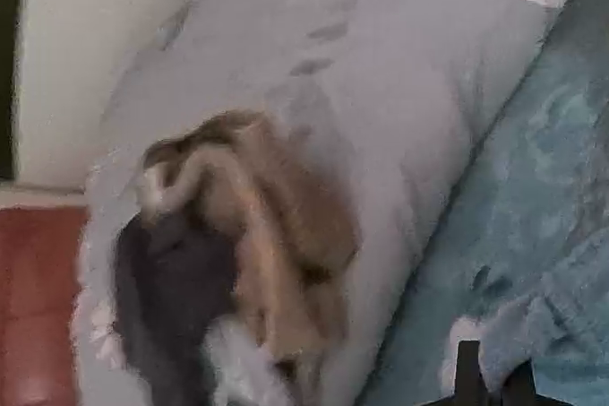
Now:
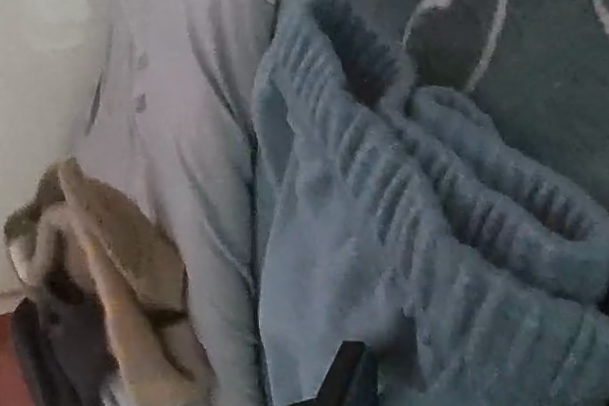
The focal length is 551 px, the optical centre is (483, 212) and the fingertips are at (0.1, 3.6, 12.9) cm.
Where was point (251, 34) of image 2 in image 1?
[507, 75]
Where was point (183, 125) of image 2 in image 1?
[410, 125]
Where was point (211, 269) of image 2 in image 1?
[393, 249]
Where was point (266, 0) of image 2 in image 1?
[532, 53]
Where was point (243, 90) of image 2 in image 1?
[485, 113]
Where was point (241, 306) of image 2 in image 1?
[402, 281]
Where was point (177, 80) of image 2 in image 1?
[413, 86]
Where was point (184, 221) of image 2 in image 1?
[379, 204]
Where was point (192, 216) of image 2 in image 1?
[392, 203]
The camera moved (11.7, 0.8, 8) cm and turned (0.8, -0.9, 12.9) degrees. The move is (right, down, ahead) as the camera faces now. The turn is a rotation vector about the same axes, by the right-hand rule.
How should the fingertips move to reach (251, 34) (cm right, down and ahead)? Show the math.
Same point in image 1: (507, 75)
Lens distortion: too large to triangulate
Depth ≈ 24.6 cm
Right of the camera ≈ -11.5 cm
Down from the camera ≈ -8.9 cm
From the fingertips = (right, down, depth) - fingertips = (-11.5, -8.9, 24.6) - (0.1, 3.6, 12.9) = (-11.6, -12.5, 11.7) cm
Between the fingers? no
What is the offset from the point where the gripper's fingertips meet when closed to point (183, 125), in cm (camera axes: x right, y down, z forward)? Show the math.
Same point in image 1: (410, 125)
Lens distortion: too large to triangulate
Depth ≈ 27.9 cm
Right of the camera ≈ -17.2 cm
Down from the camera ≈ -5.0 cm
From the fingertips = (right, down, depth) - fingertips = (-17.2, -5.0, 27.9) - (0.1, 3.6, 12.9) = (-17.3, -8.6, 15.0) cm
Between the fingers? no
